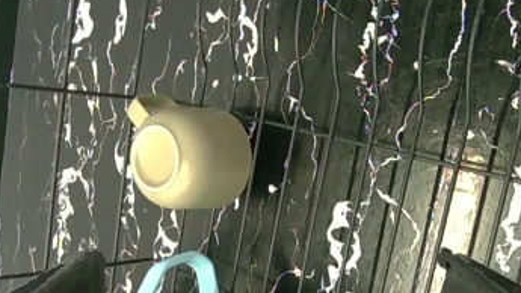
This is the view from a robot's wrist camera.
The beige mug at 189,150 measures 0.073 metres across.
